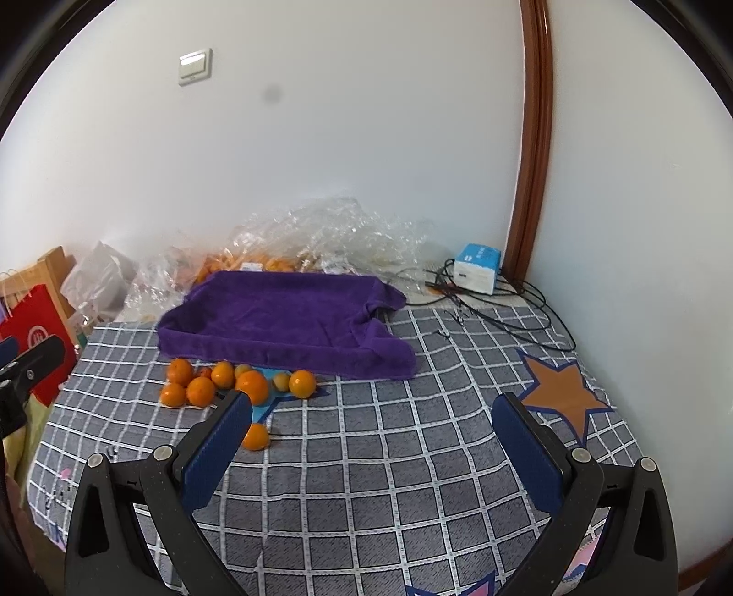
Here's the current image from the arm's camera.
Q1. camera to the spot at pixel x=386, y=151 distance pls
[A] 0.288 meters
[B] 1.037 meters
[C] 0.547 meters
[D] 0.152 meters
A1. C

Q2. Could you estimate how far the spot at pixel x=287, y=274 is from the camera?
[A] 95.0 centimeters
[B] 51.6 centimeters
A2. B

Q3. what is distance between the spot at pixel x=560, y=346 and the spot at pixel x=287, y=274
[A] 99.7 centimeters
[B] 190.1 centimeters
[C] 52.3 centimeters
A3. C

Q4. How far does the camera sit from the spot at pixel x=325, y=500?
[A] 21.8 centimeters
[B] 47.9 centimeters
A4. A

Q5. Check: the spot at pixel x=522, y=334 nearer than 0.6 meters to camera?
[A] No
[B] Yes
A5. B

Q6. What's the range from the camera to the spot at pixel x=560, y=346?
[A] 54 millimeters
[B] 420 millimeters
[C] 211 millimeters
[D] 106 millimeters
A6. B

